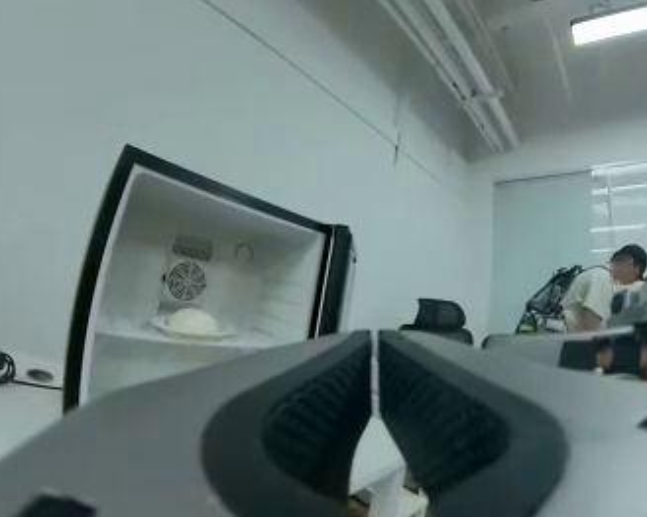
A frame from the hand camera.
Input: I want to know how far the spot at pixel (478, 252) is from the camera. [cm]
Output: Roughly 255.1 cm from the viewpoint.
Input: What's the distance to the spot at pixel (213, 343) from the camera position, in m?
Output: I'd estimate 0.511 m.
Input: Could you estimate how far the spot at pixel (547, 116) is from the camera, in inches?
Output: Maybe 82.4 in.
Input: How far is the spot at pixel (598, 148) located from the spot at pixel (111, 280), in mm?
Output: Approximately 3147 mm.
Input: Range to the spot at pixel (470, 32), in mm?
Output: I'd say 1639 mm.
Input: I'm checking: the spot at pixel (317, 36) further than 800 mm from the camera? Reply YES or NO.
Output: YES
